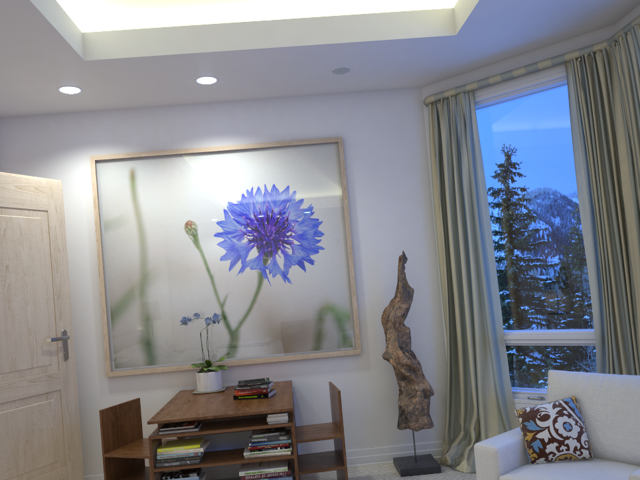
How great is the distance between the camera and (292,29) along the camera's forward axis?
126 inches

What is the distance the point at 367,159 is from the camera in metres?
4.02

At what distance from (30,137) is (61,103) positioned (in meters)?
0.37

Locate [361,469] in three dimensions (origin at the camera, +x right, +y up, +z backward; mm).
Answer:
(270, -1488, -3758)

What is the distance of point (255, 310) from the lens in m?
3.89

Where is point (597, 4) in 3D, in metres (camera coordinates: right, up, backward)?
(1.39, 1.18, -3.03)

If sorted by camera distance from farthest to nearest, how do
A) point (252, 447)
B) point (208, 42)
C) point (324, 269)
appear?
1. point (324, 269)
2. point (208, 42)
3. point (252, 447)

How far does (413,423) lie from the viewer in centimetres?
359

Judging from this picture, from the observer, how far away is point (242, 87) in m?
3.76

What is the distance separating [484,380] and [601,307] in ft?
2.74

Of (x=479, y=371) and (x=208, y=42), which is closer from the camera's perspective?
(x=208, y=42)

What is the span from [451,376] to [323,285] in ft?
3.41

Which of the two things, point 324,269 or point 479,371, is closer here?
point 479,371

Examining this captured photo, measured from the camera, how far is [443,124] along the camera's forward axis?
153 inches

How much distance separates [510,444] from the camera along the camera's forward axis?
8.41ft

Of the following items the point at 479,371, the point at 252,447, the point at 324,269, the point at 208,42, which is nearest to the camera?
the point at 252,447

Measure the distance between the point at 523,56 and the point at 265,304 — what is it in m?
2.23

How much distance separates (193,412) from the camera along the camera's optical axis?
3062 millimetres

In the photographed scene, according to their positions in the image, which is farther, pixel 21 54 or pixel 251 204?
pixel 251 204

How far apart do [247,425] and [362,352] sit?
1153 millimetres

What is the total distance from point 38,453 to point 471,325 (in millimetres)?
2733

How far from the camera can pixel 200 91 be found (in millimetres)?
3761

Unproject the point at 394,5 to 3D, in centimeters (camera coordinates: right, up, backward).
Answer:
(41, 130, -335)
